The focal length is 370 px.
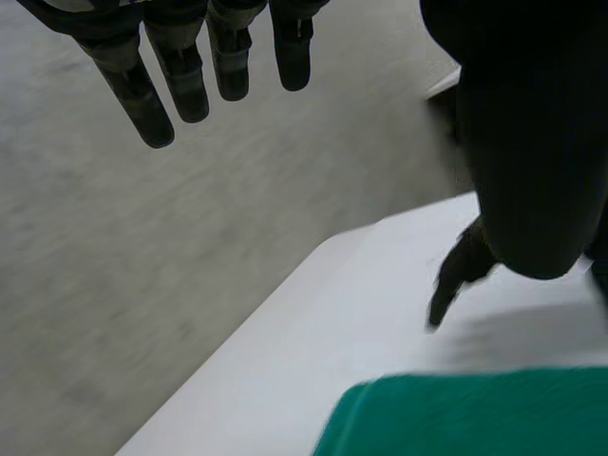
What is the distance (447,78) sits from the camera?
171.2 centimetres

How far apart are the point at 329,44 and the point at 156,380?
109.4 cm

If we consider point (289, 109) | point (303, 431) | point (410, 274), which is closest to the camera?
point (303, 431)

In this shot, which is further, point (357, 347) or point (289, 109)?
point (289, 109)

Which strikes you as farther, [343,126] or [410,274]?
[343,126]

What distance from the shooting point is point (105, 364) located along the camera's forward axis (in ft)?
1.908

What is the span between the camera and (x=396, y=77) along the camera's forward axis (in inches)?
58.47

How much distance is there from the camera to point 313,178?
1.016 metres

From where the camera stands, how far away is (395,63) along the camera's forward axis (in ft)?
4.970

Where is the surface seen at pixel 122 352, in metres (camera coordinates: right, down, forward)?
(-0.297, 0.198, 0.601)

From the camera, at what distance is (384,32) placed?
1.501 metres

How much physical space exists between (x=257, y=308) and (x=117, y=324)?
0.916 ft

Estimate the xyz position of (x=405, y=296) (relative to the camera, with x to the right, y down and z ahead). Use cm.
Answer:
(13.7, 9.0, 50.8)

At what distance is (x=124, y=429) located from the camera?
22.81 inches

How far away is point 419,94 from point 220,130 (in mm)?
1088

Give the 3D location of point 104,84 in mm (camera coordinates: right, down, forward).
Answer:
(-367, -269, 676)

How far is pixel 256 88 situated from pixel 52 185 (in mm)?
533

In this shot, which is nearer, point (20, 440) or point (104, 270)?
point (20, 440)

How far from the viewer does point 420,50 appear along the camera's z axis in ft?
5.624

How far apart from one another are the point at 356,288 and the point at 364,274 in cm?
4.4

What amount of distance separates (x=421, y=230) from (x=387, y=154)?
68.7 cm

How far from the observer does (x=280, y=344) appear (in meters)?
0.583

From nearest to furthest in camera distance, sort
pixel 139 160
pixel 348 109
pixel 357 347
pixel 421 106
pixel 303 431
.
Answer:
pixel 303 431 → pixel 357 347 → pixel 139 160 → pixel 348 109 → pixel 421 106
